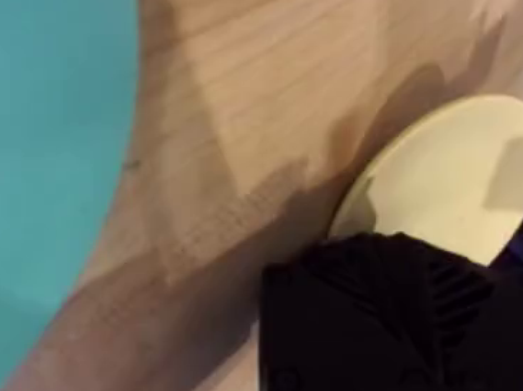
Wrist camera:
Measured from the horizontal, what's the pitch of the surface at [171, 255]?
0 deg

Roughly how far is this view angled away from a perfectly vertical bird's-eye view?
62 deg

